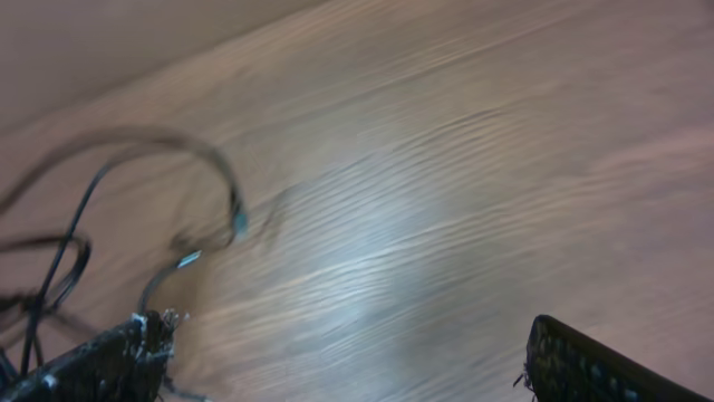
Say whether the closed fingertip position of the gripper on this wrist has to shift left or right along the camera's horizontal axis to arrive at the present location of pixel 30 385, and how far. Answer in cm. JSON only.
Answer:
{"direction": "left", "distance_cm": 5.2}

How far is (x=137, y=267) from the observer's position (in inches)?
19.34

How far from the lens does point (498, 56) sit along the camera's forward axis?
500mm

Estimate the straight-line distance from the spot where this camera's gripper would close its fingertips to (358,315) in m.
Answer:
0.372

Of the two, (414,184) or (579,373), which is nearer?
(579,373)

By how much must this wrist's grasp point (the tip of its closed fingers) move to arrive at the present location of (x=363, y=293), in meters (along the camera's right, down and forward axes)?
(0.012, 0.083, 0.360)

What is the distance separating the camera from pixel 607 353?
72 mm

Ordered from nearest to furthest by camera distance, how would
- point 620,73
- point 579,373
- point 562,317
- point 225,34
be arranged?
1. point 579,373
2. point 562,317
3. point 620,73
4. point 225,34

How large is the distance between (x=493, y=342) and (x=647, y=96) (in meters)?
0.376

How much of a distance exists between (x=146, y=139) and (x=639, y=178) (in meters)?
0.671

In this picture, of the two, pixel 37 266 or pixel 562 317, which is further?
pixel 37 266

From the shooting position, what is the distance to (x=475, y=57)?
1.651ft

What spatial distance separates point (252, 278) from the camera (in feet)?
1.550

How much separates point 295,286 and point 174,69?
37.6 cm

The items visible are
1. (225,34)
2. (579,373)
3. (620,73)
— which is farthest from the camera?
(225,34)

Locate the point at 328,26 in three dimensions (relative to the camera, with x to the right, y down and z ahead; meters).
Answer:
(-0.038, -0.257, 0.537)

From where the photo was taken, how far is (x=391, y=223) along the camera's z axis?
469 mm

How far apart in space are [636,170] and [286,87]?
47.6 centimetres

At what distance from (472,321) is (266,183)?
319 millimetres

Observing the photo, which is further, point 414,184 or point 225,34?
point 225,34

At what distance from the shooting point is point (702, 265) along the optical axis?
1.385 feet

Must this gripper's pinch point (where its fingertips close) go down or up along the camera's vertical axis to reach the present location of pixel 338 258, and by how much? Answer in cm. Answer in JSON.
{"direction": "down", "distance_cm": 4.1}

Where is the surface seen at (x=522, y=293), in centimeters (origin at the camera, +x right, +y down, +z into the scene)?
(20.4, 11.3, 43.6)

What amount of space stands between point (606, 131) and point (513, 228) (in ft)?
0.585

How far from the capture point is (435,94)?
498 mm

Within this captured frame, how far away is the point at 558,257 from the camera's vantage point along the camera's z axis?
1.443 feet

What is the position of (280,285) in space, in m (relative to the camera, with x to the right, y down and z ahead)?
(-0.094, 0.111, 0.467)
